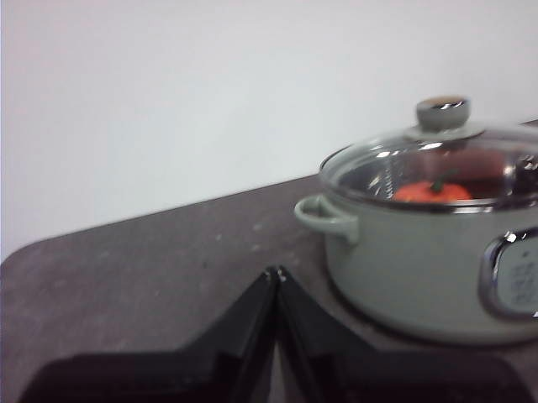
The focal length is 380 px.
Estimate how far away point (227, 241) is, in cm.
61.0
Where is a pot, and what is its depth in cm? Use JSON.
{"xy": [424, 211], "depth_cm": 27.8}
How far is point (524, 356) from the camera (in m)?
0.306
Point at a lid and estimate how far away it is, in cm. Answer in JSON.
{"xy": [434, 175], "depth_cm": 43.6}
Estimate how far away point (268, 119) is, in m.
0.806
